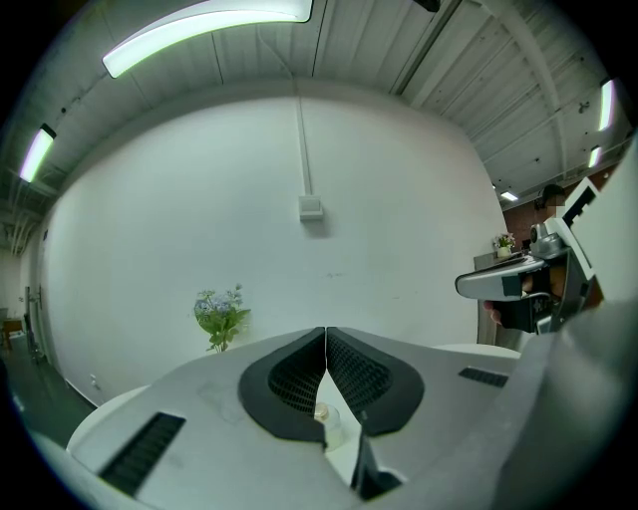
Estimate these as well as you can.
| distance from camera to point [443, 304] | 24.2 inches |
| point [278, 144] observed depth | 23.4 inches |
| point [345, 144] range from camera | 25.9 inches |
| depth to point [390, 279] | 23.0 inches |
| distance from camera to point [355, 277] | 22.0 inches |
